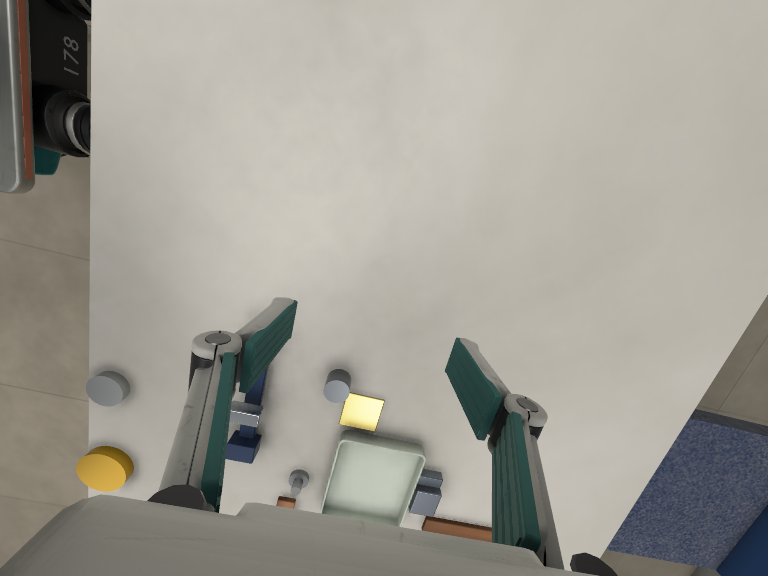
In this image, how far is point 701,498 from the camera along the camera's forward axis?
766mm

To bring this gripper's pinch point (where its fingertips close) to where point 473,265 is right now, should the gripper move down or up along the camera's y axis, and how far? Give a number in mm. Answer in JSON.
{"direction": "up", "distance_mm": 60}

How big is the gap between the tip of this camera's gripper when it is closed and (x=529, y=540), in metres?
0.110

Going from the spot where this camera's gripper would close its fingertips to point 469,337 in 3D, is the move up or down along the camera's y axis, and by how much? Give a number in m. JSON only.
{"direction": "down", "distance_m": 0.029}

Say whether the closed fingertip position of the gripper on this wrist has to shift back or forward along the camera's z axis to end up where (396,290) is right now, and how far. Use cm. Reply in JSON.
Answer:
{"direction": "forward", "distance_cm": 18.7}

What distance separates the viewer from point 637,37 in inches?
11.50

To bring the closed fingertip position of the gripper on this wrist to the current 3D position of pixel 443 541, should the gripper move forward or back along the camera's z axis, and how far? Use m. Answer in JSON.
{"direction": "back", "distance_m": 0.117}

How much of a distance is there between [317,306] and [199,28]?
11.64 inches

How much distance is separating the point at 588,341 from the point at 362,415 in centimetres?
31.0

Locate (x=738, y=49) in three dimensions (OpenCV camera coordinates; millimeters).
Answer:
(355, -239, 297)

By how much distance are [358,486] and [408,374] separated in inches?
7.66

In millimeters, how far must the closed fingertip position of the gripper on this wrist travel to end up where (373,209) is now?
202

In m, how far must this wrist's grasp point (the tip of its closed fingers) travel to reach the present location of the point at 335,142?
0.239

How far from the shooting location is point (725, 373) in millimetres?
1237

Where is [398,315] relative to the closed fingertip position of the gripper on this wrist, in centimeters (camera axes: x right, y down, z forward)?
(2.4, 0.0, 19.6)

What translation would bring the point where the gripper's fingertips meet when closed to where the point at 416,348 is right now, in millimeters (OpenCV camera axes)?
(47, 44, 209)

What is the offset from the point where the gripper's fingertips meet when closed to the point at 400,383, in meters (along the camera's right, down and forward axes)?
(0.028, 0.092, 0.222)

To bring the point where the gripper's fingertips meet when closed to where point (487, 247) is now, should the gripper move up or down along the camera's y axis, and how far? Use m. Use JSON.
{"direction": "up", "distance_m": 0.081}

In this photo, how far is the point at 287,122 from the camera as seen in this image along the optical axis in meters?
0.305

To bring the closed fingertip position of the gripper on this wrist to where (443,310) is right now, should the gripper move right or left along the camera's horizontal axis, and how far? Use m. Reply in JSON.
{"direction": "right", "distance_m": 0.079}
